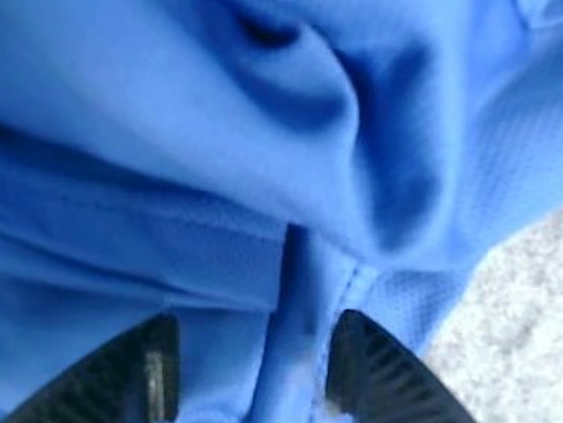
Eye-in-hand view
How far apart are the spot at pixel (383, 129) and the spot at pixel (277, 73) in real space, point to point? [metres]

0.023 metres

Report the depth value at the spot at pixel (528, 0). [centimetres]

12.7 centimetres

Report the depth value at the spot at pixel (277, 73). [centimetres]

13.1 centimetres

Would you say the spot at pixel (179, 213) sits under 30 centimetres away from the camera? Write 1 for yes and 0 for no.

1

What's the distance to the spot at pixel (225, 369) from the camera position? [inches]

5.3 inches

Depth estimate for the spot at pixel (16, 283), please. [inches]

5.2 inches

